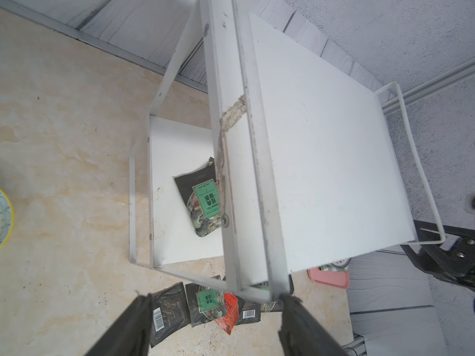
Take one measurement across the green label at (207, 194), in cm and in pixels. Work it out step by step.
True size ≈ 4.8 cm
Endpoints: (202, 183), (216, 214)
Size in pixels = √((216 - 202)² + (214 - 183)²) = 34 px
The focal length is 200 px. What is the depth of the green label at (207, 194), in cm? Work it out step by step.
Depth = focal length · true size / size in pixels = 200 · 4.8 / 34 = 28.2 cm
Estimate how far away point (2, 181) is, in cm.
31.2
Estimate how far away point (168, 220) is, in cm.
26.8
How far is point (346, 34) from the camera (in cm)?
46.8
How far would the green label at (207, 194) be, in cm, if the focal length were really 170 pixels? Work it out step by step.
Depth = focal length · true size / size in pixels = 170 · 4.8 / 34 = 24.0 cm
